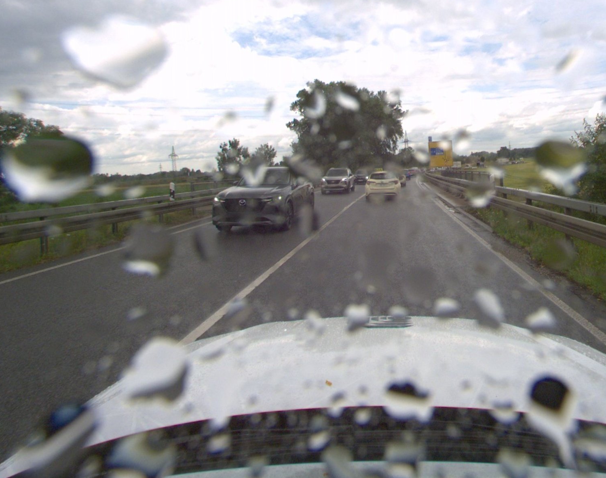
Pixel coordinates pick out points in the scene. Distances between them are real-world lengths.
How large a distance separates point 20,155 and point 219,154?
125 ft

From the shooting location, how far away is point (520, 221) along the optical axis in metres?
8.38

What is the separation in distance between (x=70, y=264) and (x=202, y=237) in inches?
113

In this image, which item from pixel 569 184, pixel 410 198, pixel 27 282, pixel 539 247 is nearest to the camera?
pixel 539 247

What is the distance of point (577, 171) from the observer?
24.5 ft

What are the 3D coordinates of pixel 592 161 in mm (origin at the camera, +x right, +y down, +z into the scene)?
(6779, -1684, 7976)

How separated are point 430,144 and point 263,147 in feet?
104

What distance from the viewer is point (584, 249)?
247 inches

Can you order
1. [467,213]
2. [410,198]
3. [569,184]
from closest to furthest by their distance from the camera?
[569,184]
[467,213]
[410,198]

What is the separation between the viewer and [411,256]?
679cm

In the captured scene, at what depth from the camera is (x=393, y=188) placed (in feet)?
59.1

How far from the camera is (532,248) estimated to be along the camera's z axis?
6.33m

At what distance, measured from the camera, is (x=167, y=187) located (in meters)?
13.0

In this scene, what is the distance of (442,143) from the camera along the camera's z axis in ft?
208

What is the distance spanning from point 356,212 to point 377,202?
14.0ft

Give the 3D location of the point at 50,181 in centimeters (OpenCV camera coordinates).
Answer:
(-1682, -415, 3016)

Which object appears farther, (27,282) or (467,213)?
(467,213)

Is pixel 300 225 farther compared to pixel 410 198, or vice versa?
pixel 410 198

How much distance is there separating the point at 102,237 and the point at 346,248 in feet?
20.2

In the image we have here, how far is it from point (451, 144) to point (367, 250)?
205 feet

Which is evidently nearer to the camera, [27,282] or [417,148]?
[27,282]

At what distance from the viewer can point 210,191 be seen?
1586cm

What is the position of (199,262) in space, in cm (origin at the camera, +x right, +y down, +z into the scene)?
(-169, 35, 735)
